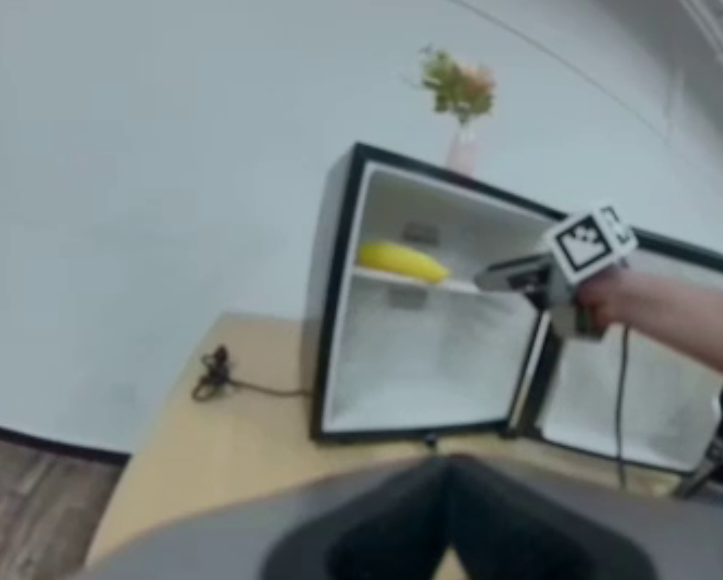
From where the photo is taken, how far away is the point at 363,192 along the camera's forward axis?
17.62 inches

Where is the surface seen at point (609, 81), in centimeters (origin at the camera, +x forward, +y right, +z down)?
(125.1, 126.1, -115.8)

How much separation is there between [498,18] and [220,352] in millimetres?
1627

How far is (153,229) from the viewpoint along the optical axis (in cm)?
106.9

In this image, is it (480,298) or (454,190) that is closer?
(454,190)

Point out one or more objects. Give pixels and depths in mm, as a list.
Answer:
- fridge (422, 370): 756 mm

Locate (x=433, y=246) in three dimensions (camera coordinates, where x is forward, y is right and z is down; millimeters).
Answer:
(708, 156, -97)

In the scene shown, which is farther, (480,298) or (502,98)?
(502,98)

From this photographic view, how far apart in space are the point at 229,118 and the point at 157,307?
0.680 meters

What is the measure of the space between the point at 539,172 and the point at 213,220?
131.9cm

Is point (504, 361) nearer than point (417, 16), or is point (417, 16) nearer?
point (504, 361)

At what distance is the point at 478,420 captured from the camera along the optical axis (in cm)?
59.0

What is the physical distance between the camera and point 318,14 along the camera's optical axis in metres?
1.000

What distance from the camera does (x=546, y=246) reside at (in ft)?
1.794

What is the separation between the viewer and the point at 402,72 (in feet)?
3.583

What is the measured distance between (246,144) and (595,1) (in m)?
1.964

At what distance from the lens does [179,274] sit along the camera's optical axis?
1109mm

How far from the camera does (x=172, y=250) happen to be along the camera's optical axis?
3.579ft
